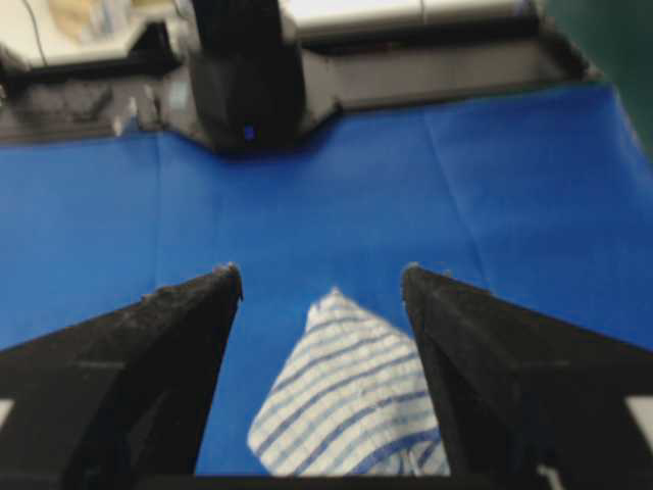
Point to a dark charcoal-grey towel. This image doesn't seem to have a dark charcoal-grey towel in it.
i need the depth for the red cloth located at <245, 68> No red cloth in view, so I can't say.
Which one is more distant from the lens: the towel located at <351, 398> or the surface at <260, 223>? the surface at <260, 223>
